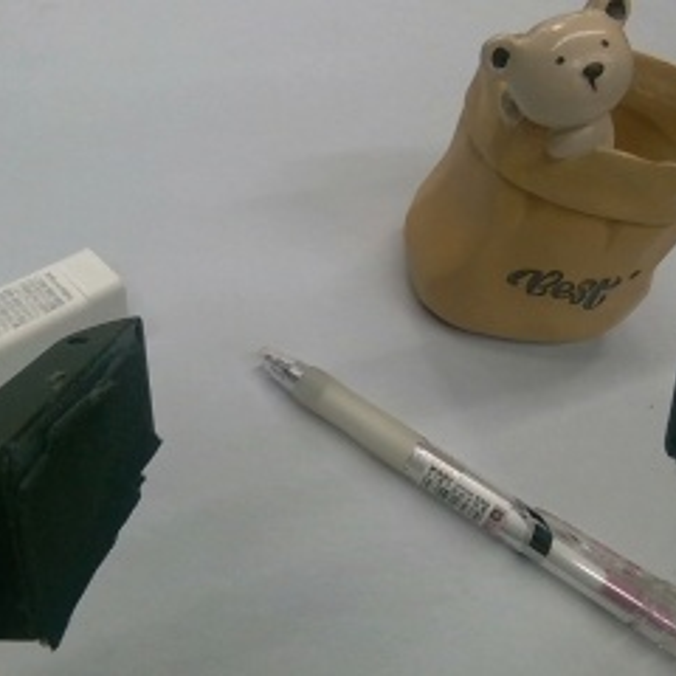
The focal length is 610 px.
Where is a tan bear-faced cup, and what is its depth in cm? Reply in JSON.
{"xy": [598, 150], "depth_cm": 15.2}
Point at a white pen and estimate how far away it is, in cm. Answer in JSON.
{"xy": [637, 598], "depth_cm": 15.4}
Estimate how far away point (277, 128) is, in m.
0.268
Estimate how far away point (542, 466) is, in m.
0.183
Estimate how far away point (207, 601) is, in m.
0.143
